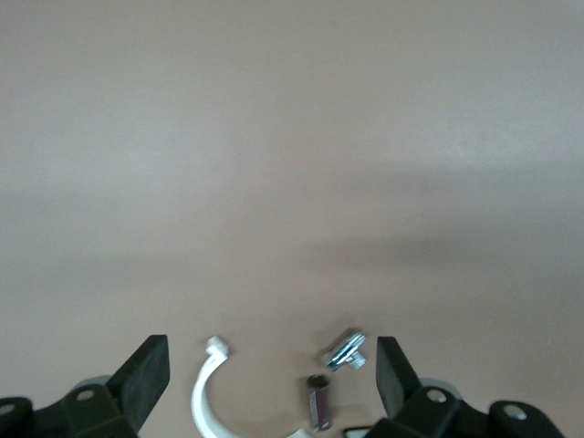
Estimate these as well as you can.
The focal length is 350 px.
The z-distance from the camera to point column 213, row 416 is 18.4 in.
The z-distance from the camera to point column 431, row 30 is 15.7 in.
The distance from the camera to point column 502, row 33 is 15.8 in.
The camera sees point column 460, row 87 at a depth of 16.1 in.
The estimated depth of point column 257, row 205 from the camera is 16.8 in.
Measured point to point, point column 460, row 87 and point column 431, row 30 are 2.8 in apart.
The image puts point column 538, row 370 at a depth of 18.3 in.
